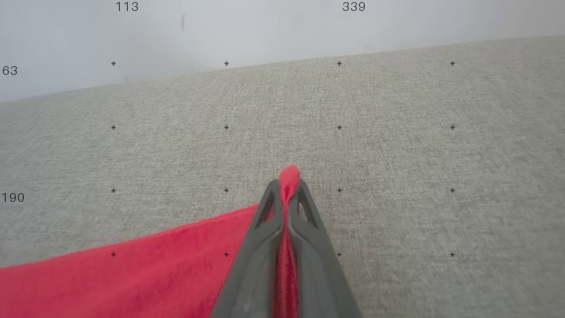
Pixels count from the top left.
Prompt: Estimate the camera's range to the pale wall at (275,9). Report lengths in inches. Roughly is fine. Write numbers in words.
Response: fourteen inches

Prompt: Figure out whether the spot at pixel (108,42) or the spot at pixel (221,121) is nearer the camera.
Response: the spot at pixel (221,121)

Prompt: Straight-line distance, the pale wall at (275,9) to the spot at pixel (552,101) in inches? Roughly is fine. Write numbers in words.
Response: twelve inches

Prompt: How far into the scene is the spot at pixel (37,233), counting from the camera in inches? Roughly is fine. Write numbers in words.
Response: five inches

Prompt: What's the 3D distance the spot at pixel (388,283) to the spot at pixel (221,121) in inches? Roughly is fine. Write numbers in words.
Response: five inches

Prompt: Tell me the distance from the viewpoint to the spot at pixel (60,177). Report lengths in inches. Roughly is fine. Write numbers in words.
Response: six inches

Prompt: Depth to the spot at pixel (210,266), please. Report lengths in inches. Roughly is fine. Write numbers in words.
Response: four inches

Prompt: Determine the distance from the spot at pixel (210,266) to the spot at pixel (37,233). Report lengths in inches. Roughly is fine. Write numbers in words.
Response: three inches

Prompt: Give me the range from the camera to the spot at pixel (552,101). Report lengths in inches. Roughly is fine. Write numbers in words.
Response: five inches

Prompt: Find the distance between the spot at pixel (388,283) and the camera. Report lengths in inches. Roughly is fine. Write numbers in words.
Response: three inches

